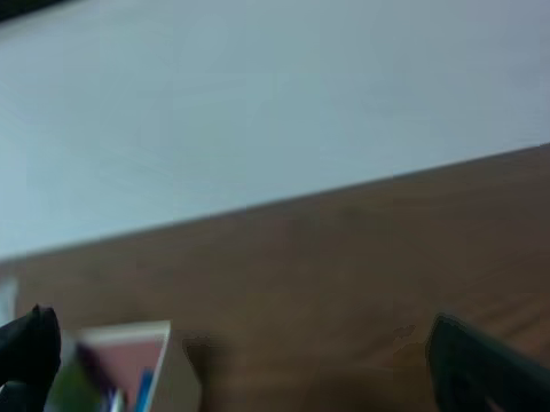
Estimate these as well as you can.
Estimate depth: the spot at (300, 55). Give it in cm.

Approximately 52.6 cm

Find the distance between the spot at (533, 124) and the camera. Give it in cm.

Approximately 59.5 cm

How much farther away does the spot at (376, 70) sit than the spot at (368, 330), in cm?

Approximately 15.7 cm

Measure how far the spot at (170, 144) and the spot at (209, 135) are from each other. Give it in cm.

Approximately 6.6 cm

